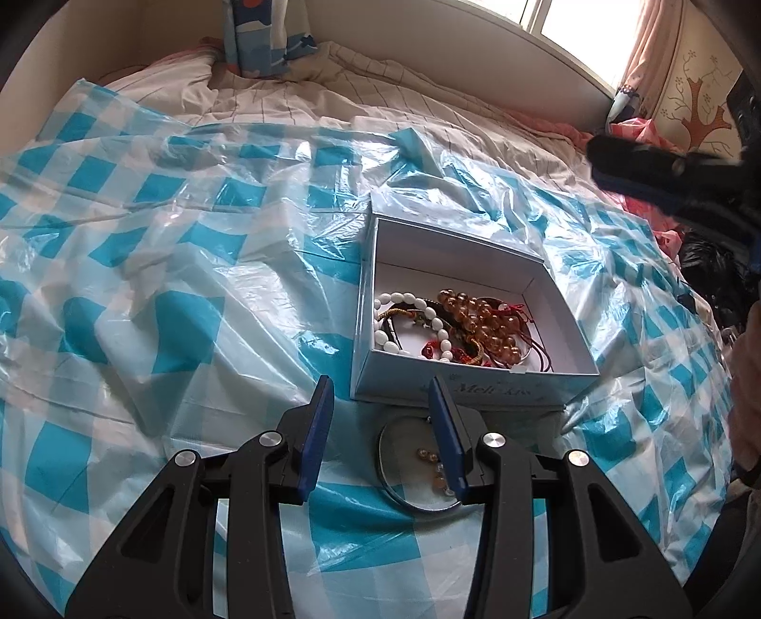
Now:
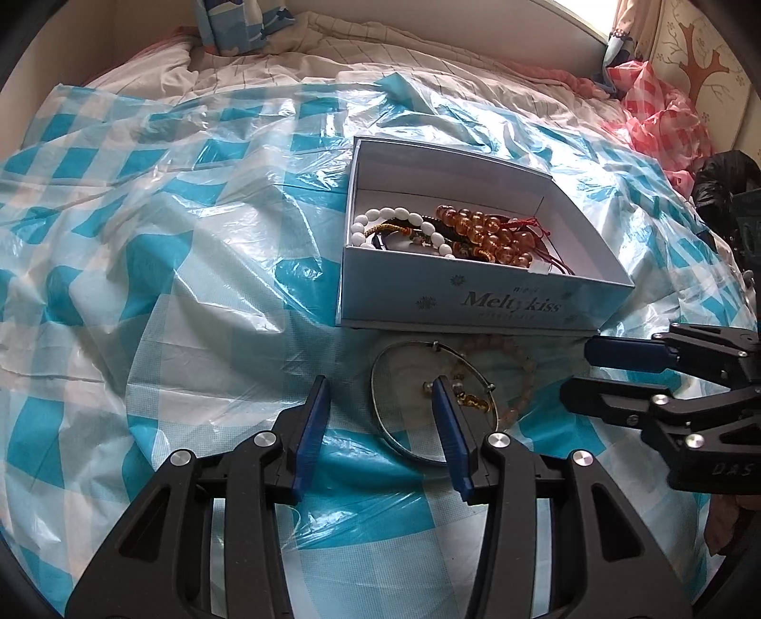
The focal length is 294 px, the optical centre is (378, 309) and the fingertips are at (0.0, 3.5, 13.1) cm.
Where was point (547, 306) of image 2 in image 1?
[521, 392]
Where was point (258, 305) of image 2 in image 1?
[289, 379]
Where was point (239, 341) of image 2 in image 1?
[274, 409]
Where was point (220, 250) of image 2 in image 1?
[251, 321]
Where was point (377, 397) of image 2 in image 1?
[382, 457]
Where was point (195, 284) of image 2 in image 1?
[233, 356]
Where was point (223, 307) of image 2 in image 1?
[260, 379]
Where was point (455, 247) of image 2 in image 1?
[451, 332]
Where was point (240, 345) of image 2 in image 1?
[275, 413]
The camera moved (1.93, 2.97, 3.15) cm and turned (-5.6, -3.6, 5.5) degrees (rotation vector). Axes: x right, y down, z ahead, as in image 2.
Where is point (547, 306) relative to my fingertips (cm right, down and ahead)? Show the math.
Same point in image 1: (521, 392)
Lens distortion: too large to triangulate
Depth ~ 14.1 cm
Right of the camera ~ 9.2 cm
Down from the camera ~ -0.2 cm
From the fingertips = (right, down, depth) - fingertips = (9.2, -0.2, 14.1) - (0.0, 3.5, 13.1) = (9.2, -3.7, 1.0) cm
Would the fingertips close on that exact spot? no
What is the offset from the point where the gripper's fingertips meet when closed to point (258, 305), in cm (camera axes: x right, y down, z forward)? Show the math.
Same point in image 1: (289, 379)
Lens distortion: small
Corrected for the turn = (289, 379) rotated by (5.6, 3.6, -5.5) degrees = (316, 355)
Shift in x = 316 - 258 = 58 px
Pixels from centre = 316 - 378 = -62 px
Depth = (focal length * move right - pixels from centre * move ahead) / shift = (294 * 1.93 - (-62) * 3.15) / 58 = (567.42 - (-195.3)) / 58 = 762.72 / 58 = 13.2 cm
Right of the camera ~ -5.7 cm
Down from the camera ~ -0.2 cm
From the fingertips = (right, down, depth) - fingertips = (-5.7, -0.2, 13.2) - (0.0, 3.5, 13.1) = (-5.7, -3.7, 0.1) cm
Would the fingertips close on that exact spot? no
